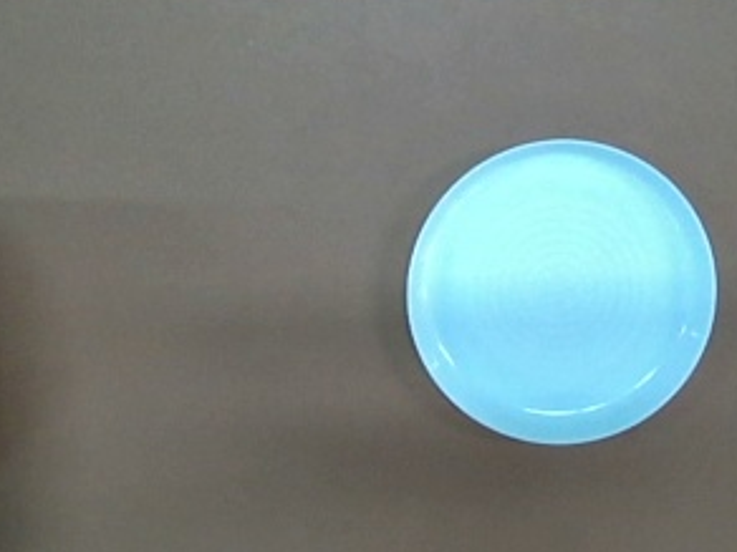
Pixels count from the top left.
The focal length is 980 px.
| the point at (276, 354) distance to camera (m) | 0.61 |
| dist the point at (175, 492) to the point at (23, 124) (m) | 0.24 |
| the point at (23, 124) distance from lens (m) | 0.60 |
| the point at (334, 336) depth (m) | 0.60 |
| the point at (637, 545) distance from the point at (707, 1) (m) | 0.34 |
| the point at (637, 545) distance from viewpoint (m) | 0.61 |
